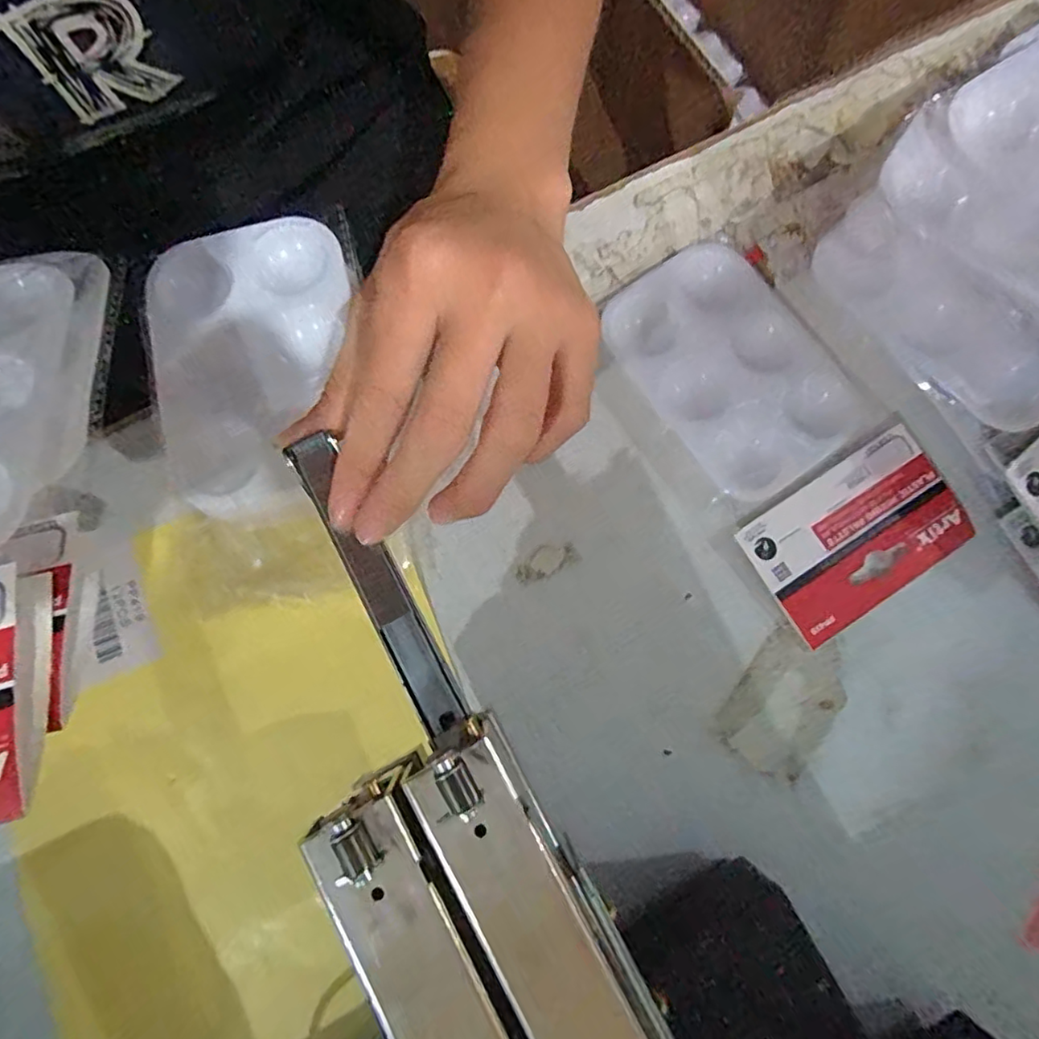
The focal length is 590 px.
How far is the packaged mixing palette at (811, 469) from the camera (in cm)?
28.7
